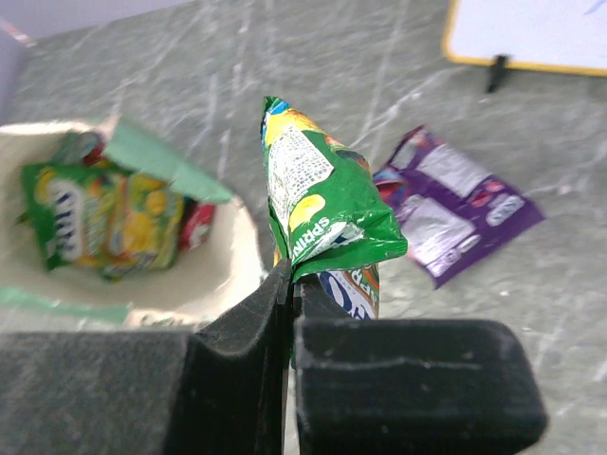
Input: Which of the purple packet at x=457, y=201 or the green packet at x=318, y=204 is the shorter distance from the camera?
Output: the green packet
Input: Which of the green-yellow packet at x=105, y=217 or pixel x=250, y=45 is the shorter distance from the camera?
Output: the green-yellow packet at x=105, y=217
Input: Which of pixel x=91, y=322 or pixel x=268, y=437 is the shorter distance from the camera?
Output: pixel x=268, y=437
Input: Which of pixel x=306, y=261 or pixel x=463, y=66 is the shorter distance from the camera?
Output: pixel x=306, y=261
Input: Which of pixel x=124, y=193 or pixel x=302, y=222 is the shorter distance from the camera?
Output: pixel x=302, y=222
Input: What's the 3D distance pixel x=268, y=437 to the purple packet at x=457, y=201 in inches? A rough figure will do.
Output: 13 inches
